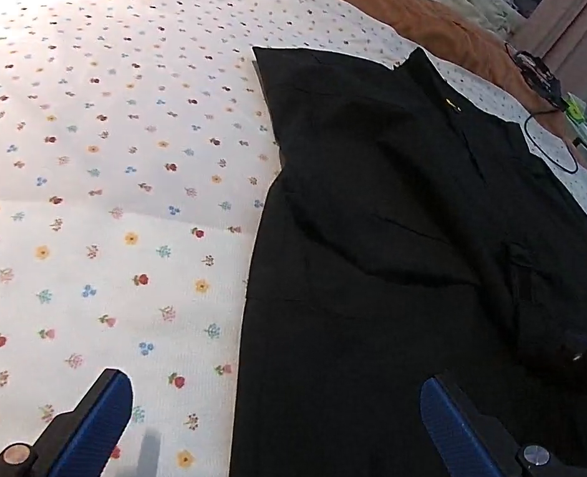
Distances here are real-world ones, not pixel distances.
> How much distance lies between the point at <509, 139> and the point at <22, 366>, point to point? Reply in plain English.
Somewhere around 62.9 cm.
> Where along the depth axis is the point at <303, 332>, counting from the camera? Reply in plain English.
Close to 19.2 cm.
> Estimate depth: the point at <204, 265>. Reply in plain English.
Looks like 20.4 cm.
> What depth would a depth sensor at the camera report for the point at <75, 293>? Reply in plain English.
It's about 16.3 cm away.
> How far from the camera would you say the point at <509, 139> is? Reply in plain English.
The point at <509, 139> sits about 51.2 cm away.
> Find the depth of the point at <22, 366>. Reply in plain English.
That's 12.9 cm.
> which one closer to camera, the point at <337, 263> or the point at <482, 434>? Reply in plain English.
The point at <482, 434> is in front.
